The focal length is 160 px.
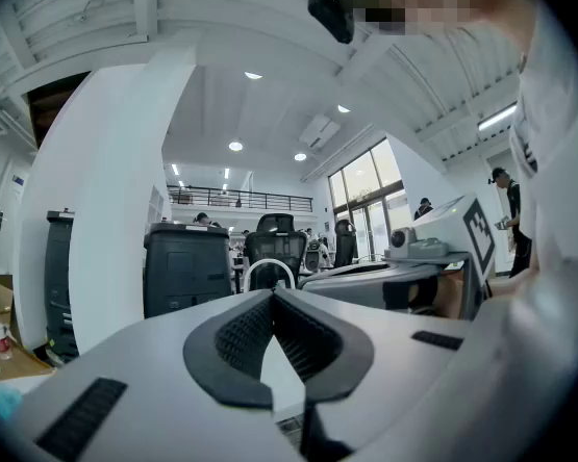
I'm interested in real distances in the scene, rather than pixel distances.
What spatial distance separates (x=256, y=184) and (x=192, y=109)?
3919 millimetres

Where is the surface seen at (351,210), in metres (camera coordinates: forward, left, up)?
(6.482, -2.679, 0.836)

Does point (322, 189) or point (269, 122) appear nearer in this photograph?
point (269, 122)

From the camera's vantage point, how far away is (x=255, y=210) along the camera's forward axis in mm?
6675

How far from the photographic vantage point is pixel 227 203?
627.2 centimetres

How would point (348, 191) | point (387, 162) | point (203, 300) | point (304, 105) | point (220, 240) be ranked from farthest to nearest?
point (348, 191)
point (387, 162)
point (304, 105)
point (220, 240)
point (203, 300)

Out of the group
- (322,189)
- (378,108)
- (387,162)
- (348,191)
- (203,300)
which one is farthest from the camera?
(322,189)

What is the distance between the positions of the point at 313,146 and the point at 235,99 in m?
3.462

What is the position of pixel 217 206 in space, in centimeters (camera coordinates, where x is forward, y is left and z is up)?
(592.8, 293.6, 98.0)

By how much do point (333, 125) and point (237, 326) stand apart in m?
6.200

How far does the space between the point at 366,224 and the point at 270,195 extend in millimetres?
4221

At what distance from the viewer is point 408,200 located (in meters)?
3.935

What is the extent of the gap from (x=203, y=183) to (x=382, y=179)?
7.028 m

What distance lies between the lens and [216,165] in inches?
223.73

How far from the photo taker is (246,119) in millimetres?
4233

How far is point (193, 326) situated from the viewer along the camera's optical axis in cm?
6.5

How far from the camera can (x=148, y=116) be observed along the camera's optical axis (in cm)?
39.7

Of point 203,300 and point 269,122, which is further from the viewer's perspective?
point 269,122

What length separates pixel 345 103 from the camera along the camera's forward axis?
4.709 ft

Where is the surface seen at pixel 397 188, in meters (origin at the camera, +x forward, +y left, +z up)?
(4.564, -3.597, 1.311)

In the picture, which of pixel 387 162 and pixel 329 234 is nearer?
pixel 387 162

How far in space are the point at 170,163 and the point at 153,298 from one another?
6448 mm

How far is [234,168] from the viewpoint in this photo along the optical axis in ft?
19.666
